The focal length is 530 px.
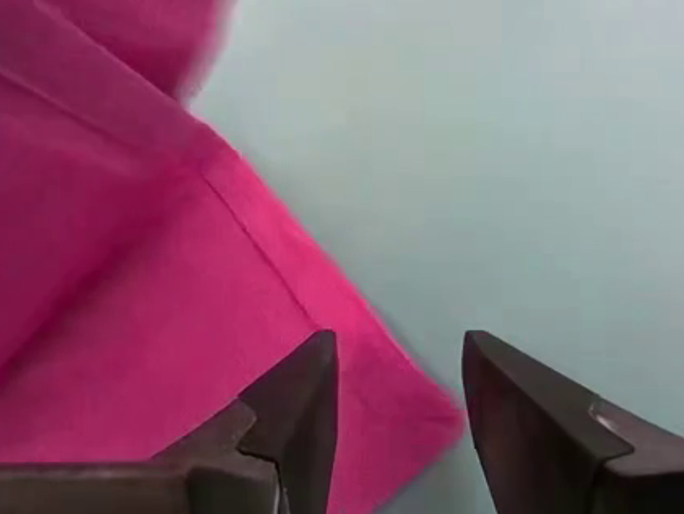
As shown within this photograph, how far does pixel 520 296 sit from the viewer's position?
0.123 m

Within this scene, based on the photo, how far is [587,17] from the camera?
156 mm

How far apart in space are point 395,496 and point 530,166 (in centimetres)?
8.9

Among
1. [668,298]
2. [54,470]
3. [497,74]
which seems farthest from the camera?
[497,74]

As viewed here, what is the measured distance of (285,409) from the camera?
71mm

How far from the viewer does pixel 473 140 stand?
5.83 inches

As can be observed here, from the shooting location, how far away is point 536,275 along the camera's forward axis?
4.92 inches

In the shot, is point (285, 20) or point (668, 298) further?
point (285, 20)

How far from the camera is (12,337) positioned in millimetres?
151

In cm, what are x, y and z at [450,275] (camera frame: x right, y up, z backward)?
(2.7, -0.5, -13.2)

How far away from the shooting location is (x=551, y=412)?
69 millimetres

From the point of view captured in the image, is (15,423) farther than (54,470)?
Yes

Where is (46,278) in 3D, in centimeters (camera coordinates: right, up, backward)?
(-8.3, -0.6, -14.7)

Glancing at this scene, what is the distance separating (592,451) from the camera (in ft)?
0.195

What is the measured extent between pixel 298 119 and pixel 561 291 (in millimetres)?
99

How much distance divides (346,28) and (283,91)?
3.3 centimetres

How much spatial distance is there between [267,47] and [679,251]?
150 millimetres

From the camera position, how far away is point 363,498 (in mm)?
116

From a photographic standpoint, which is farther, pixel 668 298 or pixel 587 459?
pixel 668 298

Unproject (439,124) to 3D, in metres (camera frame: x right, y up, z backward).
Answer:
(0.029, 0.039, -0.155)

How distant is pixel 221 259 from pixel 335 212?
0.037 meters

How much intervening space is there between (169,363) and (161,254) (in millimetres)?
34

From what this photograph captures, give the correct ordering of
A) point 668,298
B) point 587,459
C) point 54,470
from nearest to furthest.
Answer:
point 54,470, point 587,459, point 668,298
